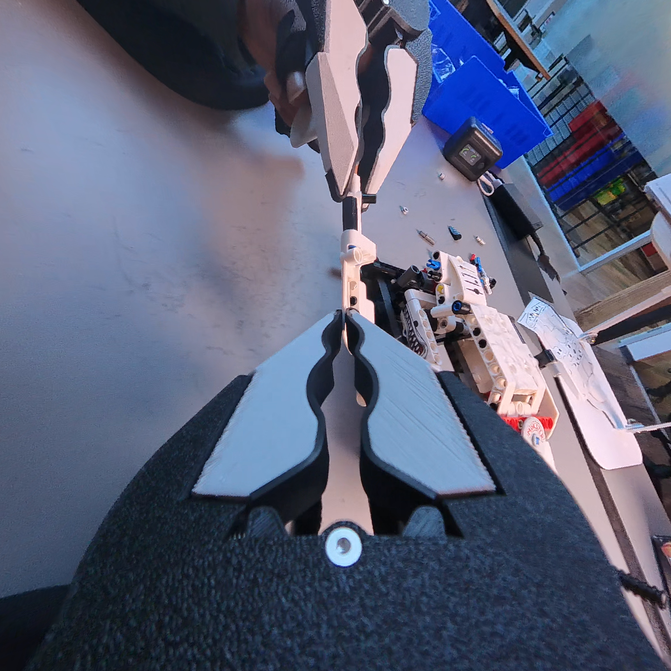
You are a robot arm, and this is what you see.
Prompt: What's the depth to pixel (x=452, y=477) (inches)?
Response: 2.6 inches

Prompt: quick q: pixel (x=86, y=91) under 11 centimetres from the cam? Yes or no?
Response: no

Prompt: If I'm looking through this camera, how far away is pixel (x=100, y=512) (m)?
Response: 0.123 metres

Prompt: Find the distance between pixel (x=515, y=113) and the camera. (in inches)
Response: 22.5 inches

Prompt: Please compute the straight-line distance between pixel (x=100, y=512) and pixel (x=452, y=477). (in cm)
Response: 13.6 centimetres

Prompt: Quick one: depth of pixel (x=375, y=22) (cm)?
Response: 18.3 centimetres

